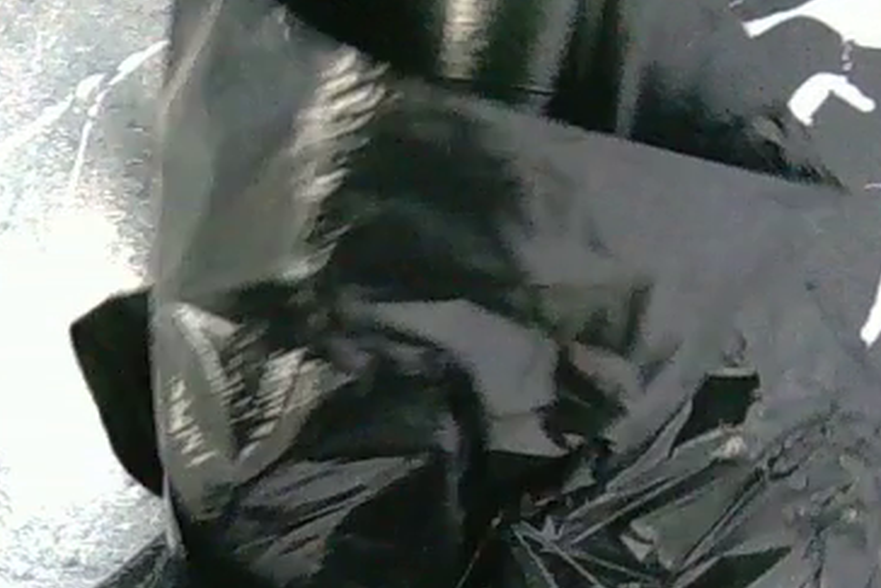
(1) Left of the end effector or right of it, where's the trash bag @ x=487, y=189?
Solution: Right.
